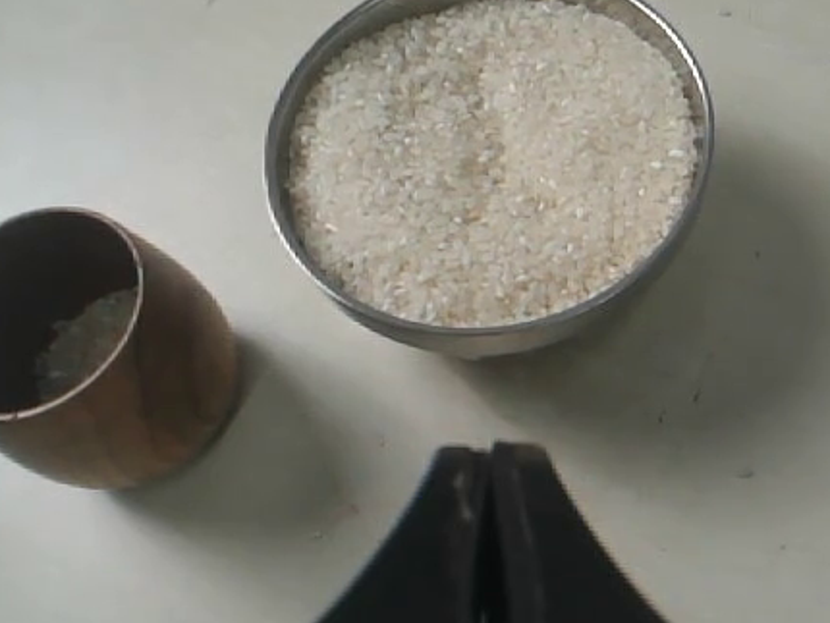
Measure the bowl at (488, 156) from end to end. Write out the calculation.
Real span ≈ 13.7 cm
Opposite edges: (339, 306), (643, 2)
Apparent span = √((643 - 339)² + (306 - 2)²) = 430 px
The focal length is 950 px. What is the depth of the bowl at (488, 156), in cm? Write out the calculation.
Distance from the camera = focal length × real span / apparent span = 950 × 13.7 / 430 = 30.3 cm
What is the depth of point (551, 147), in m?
0.300
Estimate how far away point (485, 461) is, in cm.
10.9
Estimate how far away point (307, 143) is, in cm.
30.2
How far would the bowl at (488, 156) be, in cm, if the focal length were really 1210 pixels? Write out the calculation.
Distance from the camera = focal length × real span / apparent span = 1210 × 13.7 / 430 = 38.6 cm
